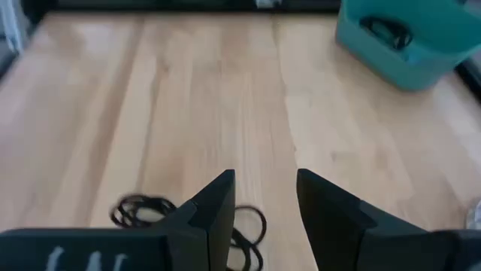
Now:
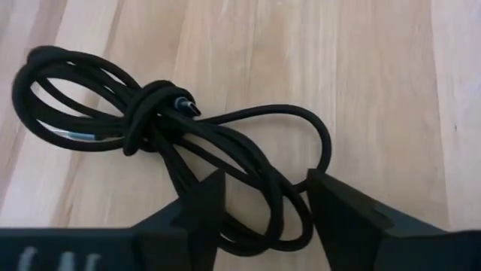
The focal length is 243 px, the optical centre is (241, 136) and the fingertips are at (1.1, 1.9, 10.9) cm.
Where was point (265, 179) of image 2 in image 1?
[243, 247]
